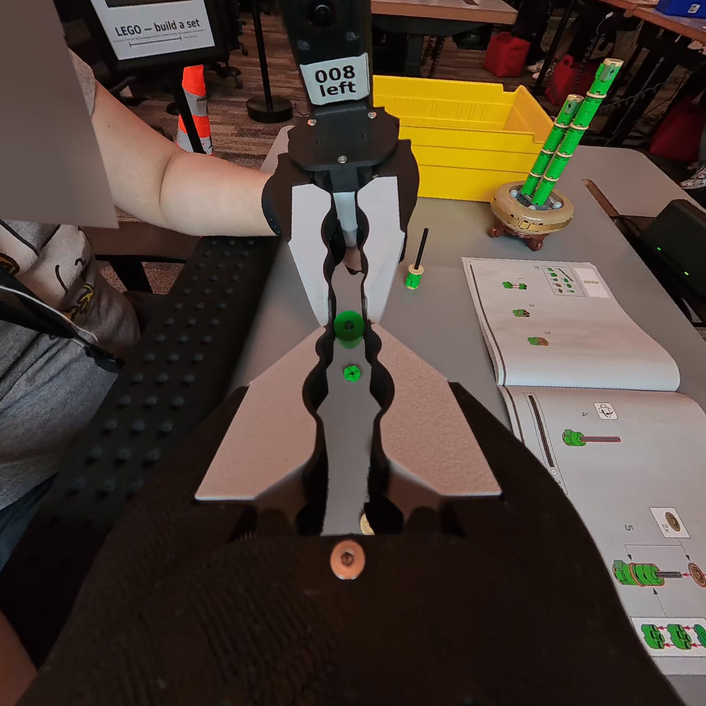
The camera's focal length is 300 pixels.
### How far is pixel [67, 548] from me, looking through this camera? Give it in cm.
Maybe 18.5 centimeters.

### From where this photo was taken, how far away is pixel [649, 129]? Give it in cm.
The depth is 256.8 centimeters.

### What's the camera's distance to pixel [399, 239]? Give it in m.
Maybe 0.169 meters.

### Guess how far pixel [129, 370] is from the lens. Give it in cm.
Around 26.0 centimeters.

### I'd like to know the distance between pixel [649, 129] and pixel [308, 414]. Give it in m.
My estimate is 4.085 meters.

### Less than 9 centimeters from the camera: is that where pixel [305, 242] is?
No.

